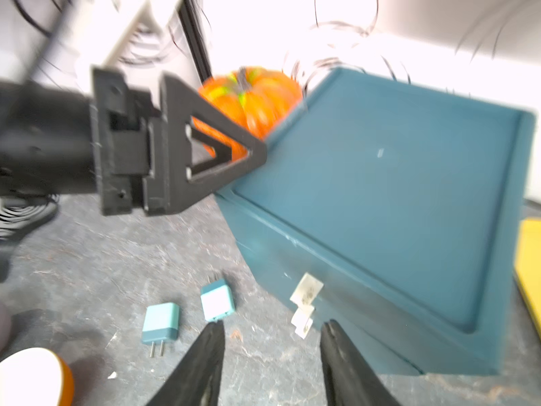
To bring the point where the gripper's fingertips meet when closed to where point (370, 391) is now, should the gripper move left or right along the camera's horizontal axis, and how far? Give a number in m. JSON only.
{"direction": "right", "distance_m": 0.025}

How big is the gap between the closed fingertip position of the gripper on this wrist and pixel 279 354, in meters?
0.252

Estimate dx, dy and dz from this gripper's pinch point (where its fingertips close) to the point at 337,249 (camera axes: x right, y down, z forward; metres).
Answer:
(0.042, -0.023, 0.049)

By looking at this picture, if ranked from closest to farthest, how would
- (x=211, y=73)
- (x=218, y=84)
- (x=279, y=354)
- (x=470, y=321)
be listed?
(x=470, y=321) < (x=279, y=354) < (x=218, y=84) < (x=211, y=73)

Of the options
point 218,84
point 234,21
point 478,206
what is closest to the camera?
point 478,206

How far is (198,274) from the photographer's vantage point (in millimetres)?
378

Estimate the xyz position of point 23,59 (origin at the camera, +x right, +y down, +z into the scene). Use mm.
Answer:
(-456, -248, 420)

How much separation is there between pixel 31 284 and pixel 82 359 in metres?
0.184

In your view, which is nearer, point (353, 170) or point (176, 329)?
point (353, 170)

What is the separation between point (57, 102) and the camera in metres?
0.114

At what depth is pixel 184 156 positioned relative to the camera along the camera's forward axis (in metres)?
0.126

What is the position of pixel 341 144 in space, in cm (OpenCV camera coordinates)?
(6.1, -4.7, 19.3)

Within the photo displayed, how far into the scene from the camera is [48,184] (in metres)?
0.121

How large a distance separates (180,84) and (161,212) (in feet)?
0.208

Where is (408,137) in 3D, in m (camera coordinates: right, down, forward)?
(0.115, -0.051, 0.188)

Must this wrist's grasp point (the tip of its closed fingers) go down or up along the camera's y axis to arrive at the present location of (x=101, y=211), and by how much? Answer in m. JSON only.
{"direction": "up", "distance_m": 0.047}

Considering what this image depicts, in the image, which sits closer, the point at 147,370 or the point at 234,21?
the point at 147,370

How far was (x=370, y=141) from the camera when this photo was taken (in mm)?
191

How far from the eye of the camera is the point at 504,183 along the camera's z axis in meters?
0.154

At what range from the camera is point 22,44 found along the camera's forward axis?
0.412m

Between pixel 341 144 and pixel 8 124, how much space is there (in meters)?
0.201

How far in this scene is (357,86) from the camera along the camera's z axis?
0.761ft

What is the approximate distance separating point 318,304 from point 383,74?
428 millimetres

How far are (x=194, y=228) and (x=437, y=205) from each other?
37.8 centimetres

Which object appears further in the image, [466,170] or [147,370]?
[147,370]

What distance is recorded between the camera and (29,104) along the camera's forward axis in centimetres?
10.8

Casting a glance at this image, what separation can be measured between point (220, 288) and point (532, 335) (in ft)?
1.344
